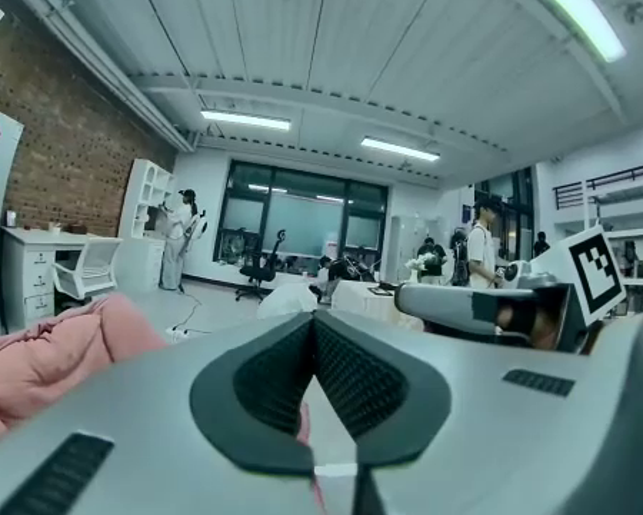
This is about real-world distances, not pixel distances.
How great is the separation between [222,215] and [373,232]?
3111mm

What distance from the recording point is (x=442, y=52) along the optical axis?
1.193m

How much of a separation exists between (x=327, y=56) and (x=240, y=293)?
344.8 cm

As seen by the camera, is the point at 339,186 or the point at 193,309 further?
the point at 339,186

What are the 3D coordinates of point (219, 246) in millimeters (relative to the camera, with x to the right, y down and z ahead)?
(-1979, -155, 3953)

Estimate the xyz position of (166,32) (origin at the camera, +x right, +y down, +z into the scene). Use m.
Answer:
(-1.474, -2.019, 1.012)

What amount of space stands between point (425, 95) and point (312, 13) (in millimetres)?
1485

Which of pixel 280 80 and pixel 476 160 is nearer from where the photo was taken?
pixel 280 80

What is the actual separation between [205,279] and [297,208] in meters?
2.277

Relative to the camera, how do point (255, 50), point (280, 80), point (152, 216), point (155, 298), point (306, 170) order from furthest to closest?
point (306, 170) → point (152, 216) → point (155, 298) → point (280, 80) → point (255, 50)

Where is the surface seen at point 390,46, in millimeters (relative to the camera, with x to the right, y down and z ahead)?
(640, -1755, 1249)

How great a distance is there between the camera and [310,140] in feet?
11.081

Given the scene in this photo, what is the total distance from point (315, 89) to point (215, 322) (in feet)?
9.537

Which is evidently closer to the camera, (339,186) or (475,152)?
(475,152)

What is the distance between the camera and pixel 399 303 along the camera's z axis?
0.163m

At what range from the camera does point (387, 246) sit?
4332 mm

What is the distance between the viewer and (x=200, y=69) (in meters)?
1.623

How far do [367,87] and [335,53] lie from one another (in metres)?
0.584

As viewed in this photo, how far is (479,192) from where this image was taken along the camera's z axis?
4637 millimetres

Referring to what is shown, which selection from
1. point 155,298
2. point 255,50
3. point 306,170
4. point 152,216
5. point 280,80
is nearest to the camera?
point 255,50

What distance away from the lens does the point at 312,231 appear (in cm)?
433.0

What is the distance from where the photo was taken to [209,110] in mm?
1990

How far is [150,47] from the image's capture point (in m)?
1.158
